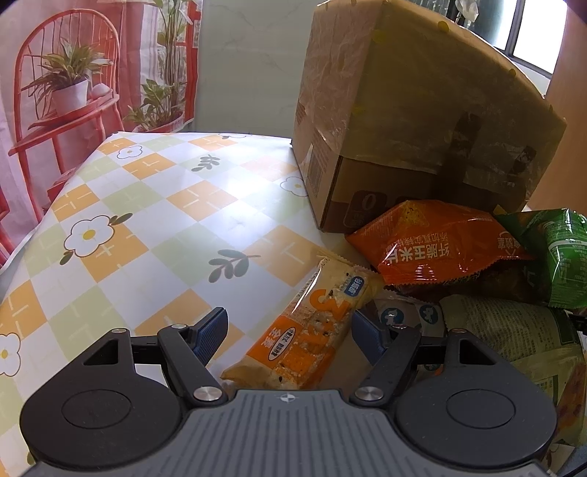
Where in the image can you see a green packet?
[558,253]

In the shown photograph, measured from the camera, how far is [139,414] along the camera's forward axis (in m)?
0.048

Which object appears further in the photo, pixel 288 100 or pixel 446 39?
pixel 288 100

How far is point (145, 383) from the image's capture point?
0.059 m

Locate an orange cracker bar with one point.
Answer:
[312,330]

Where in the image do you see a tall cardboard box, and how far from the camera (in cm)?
(411, 121), 16.5 cm

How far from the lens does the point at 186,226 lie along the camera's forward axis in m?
0.217

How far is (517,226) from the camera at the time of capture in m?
0.149

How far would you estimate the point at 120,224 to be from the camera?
0.674 ft

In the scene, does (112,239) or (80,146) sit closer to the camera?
(112,239)

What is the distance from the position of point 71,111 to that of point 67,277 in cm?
65.1

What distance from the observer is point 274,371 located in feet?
0.426

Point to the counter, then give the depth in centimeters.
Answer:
[154, 206], 22.9 centimeters

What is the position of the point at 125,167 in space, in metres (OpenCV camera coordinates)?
(-0.186, -0.092, 0.270)

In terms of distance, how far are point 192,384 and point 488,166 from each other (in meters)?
0.260

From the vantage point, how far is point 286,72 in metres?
1.197

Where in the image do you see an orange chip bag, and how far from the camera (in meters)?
[437,246], 0.140 meters

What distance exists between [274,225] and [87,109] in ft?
2.381

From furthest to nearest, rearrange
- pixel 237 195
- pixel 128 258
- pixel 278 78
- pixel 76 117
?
pixel 278 78, pixel 76 117, pixel 237 195, pixel 128 258

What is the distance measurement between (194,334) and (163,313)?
0.225ft

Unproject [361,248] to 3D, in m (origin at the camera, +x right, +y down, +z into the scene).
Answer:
(0.056, 0.000, 0.214)

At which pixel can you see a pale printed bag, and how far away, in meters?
(514, 330), 0.116 meters

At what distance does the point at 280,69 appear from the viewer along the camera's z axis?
1.180m
